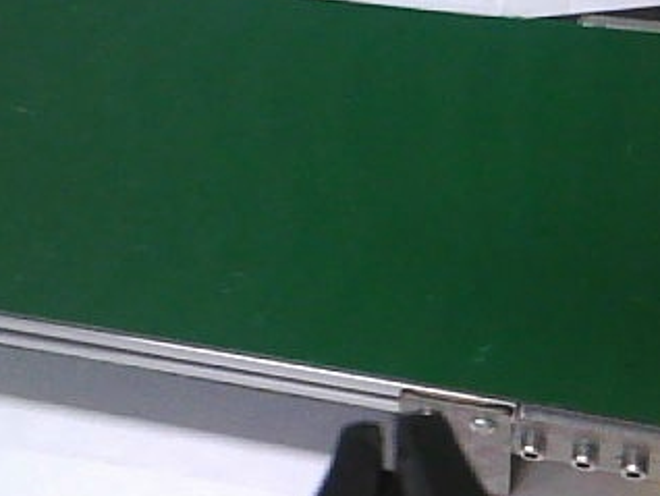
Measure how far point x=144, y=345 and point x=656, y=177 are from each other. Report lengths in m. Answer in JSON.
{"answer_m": 0.169}
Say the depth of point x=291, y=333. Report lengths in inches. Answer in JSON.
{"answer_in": 12.1}
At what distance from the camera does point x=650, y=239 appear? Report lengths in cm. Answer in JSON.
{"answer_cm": 31.1}
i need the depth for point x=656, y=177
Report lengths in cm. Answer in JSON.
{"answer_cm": 32.3}
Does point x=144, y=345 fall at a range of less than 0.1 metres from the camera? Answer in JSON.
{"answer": false}
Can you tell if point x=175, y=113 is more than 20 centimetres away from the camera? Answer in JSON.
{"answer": true}
